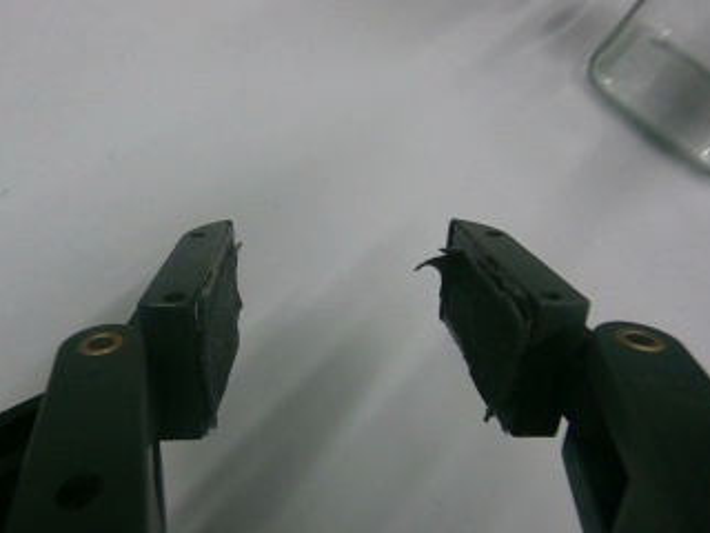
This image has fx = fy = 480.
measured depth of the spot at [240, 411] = 11.2 cm.
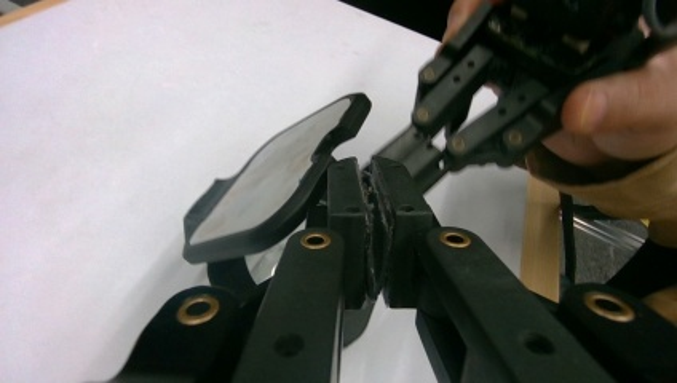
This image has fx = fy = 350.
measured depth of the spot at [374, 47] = 42.9 cm.
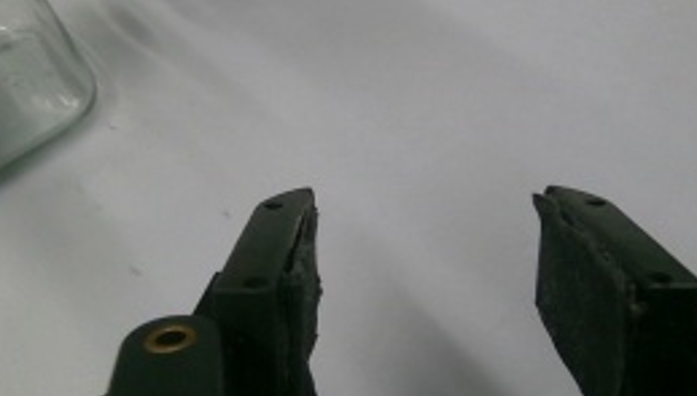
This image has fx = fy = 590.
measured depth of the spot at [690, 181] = 14.9 cm.
